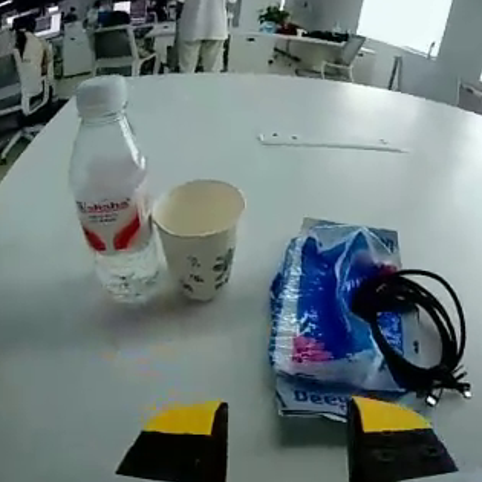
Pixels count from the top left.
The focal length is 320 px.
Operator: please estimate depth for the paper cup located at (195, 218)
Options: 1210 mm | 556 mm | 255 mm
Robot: 255 mm
